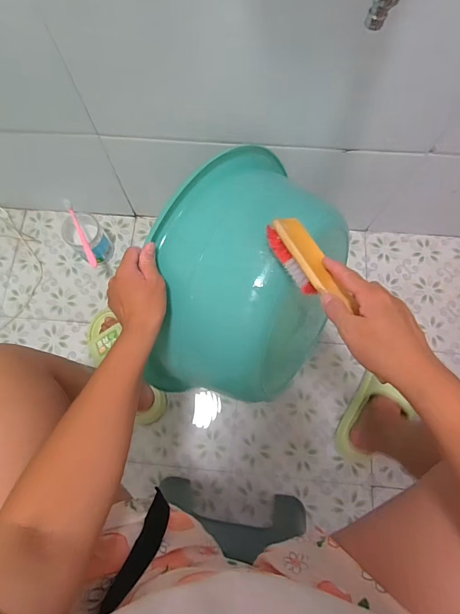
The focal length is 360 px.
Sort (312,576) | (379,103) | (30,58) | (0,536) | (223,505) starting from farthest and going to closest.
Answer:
(30,58), (223,505), (379,103), (312,576), (0,536)

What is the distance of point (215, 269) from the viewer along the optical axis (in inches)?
18.26

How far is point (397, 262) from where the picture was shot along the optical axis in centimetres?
91.3

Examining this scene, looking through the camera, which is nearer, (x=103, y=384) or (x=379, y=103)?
(x=103, y=384)

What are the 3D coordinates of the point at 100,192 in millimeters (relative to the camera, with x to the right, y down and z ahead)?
(-426, -376, 1142)

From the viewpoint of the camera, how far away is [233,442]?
815mm

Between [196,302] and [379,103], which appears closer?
[196,302]

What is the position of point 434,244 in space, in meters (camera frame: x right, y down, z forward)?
(0.526, -0.163, 0.937)

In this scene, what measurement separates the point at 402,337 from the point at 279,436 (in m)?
0.56

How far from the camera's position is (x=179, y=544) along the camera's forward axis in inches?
16.87

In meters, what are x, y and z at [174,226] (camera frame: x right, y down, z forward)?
(-0.074, -0.106, 0.462)

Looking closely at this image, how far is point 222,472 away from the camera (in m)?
0.78

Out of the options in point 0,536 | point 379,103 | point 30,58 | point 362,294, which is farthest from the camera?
point 30,58

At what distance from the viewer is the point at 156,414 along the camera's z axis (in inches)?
31.38

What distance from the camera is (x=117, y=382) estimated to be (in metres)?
0.37

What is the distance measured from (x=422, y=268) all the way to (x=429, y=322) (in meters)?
0.14

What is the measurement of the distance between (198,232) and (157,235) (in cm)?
5.4

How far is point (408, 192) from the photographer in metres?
0.79

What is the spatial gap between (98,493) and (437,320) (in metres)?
0.84

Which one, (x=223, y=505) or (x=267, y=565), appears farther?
(x=223, y=505)

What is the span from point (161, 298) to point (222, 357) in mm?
130

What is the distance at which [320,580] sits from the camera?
15.82 inches

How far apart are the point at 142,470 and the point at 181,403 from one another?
167mm
